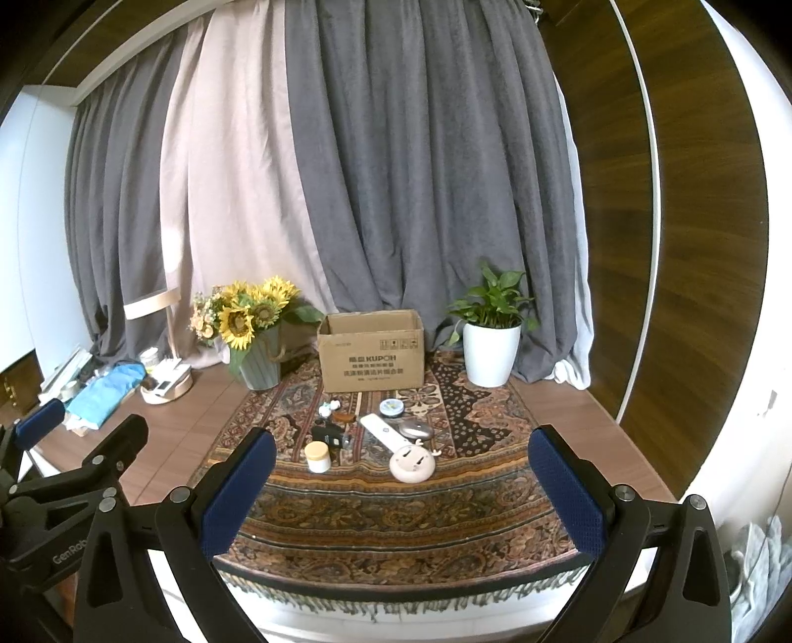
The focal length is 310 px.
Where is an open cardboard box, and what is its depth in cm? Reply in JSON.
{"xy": [371, 349], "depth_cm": 64.2}
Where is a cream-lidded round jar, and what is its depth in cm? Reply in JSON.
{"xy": [317, 456], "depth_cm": 44.3}
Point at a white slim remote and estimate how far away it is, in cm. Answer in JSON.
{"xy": [381, 431], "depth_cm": 54.2}
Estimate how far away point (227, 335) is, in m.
0.568
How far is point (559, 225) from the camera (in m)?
0.560
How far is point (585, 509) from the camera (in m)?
0.062
